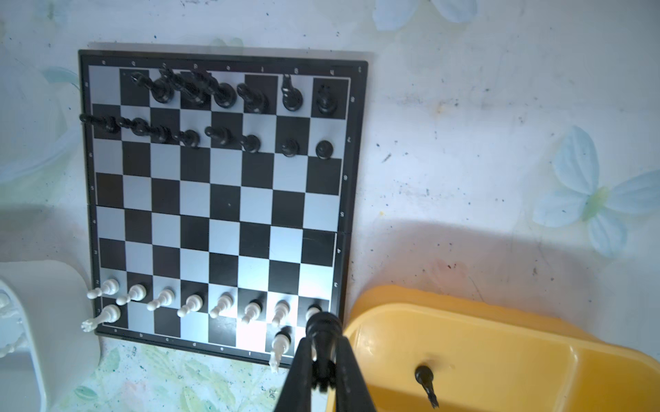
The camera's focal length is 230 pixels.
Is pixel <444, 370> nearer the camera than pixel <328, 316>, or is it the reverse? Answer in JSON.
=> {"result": "pixel <328, 316>"}
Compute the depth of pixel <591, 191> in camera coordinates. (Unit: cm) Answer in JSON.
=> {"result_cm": 20.8}
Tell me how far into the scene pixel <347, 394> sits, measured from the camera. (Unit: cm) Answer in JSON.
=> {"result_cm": 6.3}
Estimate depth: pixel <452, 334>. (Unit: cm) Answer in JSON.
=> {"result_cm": 23.3}
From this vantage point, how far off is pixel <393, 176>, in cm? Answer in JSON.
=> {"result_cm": 22.4}
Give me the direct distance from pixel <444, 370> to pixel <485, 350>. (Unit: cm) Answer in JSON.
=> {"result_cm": 4.5}
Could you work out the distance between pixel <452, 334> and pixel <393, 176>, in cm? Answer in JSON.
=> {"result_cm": 15.9}
